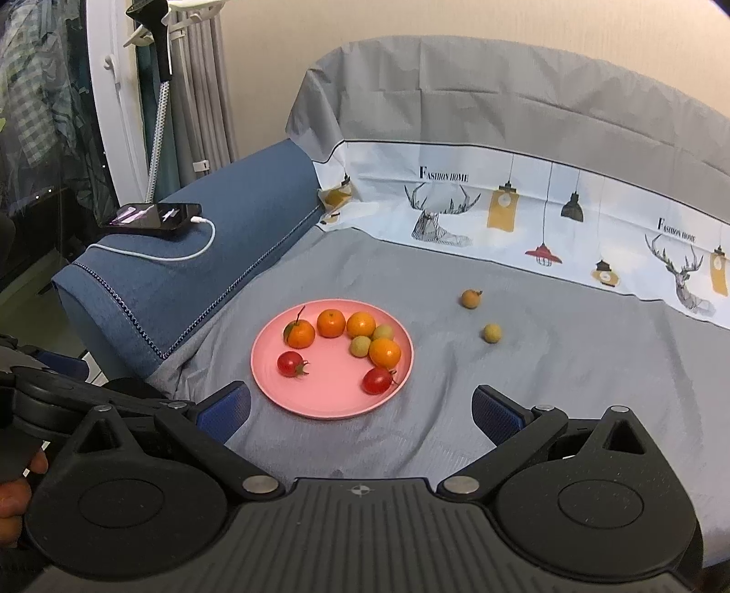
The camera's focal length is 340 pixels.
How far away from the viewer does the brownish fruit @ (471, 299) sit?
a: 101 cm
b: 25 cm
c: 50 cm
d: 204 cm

c

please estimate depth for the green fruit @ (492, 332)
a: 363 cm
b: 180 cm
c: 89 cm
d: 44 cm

d

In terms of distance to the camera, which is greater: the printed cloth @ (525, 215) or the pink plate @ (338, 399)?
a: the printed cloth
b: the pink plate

a

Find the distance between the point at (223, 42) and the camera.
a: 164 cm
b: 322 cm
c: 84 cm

c

